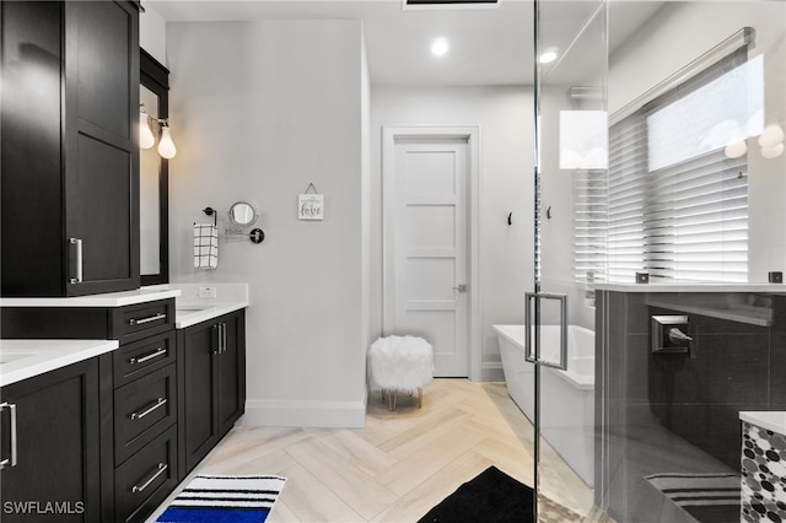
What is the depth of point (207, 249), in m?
2.512
